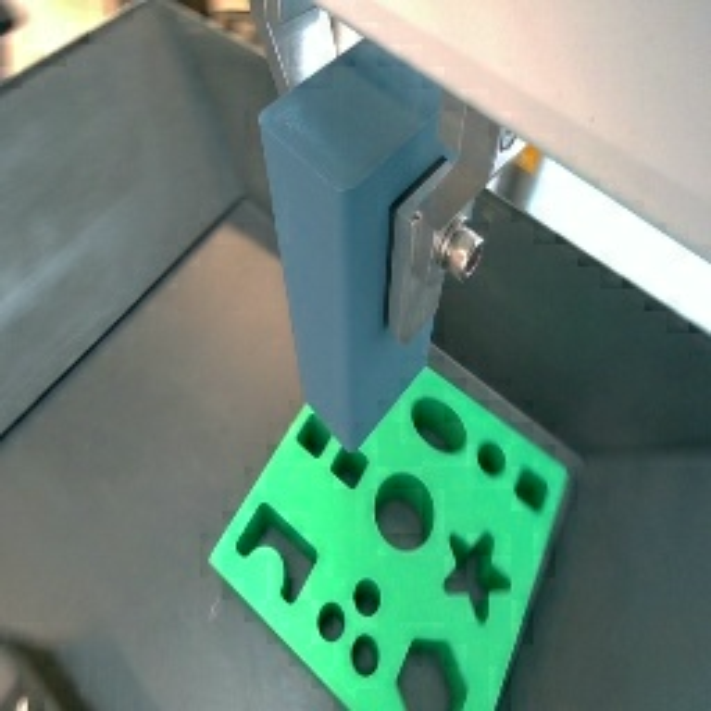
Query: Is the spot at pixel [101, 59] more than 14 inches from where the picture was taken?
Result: Yes
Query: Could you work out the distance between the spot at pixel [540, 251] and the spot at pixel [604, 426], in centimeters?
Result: The actual distance between the spot at pixel [540, 251] and the spot at pixel [604, 426] is close to 15.0 centimeters.
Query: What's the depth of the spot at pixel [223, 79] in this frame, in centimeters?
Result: The distance between the lens and the spot at pixel [223, 79] is 51.8 centimeters.
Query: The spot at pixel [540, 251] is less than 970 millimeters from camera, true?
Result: Yes
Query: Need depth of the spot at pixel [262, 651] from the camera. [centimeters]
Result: The spot at pixel [262, 651] lies at roughly 37.3 centimeters from the camera.
